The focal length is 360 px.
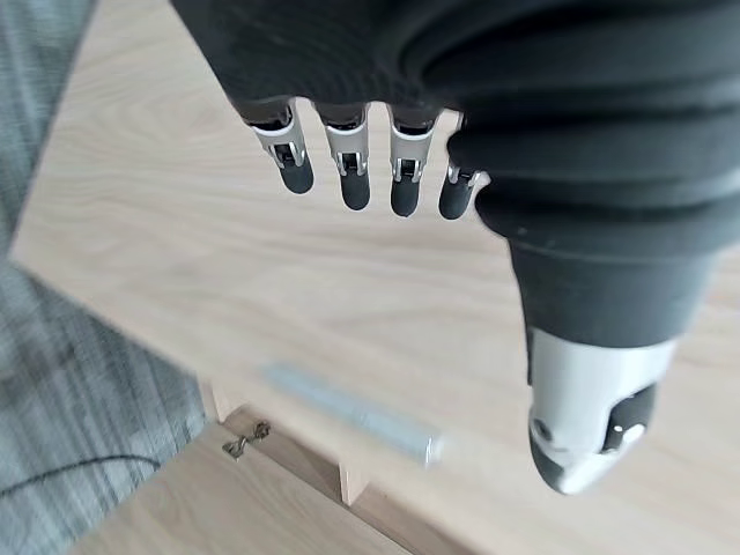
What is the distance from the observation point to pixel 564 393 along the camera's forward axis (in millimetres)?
75

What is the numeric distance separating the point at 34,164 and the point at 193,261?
0.369m

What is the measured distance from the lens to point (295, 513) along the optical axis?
2.136 feet

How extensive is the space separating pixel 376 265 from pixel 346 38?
243 mm

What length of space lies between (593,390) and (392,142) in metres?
0.118

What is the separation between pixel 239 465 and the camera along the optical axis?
0.748m

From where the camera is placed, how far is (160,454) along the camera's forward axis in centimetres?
80.0

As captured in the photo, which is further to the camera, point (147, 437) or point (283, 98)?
point (147, 437)

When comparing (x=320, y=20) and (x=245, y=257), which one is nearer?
(x=320, y=20)

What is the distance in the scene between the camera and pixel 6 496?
1.940ft

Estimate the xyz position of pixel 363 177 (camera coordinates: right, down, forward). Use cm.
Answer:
(-0.7, -5.8, 17.4)

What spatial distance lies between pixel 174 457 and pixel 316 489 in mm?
335

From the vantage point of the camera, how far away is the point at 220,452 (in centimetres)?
77.7

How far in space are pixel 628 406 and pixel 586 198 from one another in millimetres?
43

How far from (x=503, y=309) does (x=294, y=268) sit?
198 millimetres

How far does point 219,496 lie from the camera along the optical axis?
0.695 meters

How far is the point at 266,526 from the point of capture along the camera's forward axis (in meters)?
0.638

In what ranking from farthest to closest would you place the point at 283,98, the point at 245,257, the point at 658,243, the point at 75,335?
1. the point at 75,335
2. the point at 245,257
3. the point at 283,98
4. the point at 658,243

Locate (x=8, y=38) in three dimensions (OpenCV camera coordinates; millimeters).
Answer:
(-514, -360, 489)

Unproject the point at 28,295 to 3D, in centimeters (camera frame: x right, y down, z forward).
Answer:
(-55.3, -0.4, 57.3)

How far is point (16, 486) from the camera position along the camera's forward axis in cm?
60.2

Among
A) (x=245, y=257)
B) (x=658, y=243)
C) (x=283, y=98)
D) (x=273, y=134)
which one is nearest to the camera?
(x=658, y=243)

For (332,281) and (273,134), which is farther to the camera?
(332,281)
